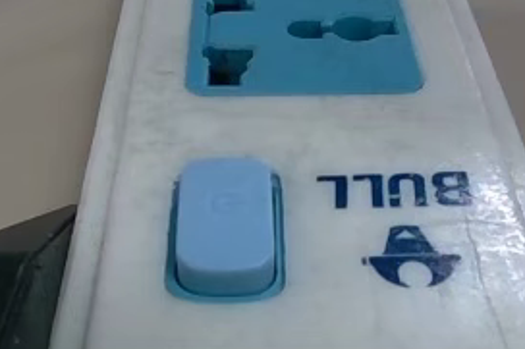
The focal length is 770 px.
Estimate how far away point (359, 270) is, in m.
0.081
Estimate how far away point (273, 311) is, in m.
0.078
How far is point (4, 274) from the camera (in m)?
0.075
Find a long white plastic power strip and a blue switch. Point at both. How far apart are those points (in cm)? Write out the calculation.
Long white plastic power strip: pixel (415, 342), depth ≈ 7.5 cm
Blue switch: pixel (226, 241), depth ≈ 8.0 cm
Gap across the image ≈ 2.1 cm
Depth gap = 8.0 − 7.5 = 0.5 cm
Total distance = √(gap across the image² + depth gap²) = √(2.1² + 0.5²) = 2.2 cm
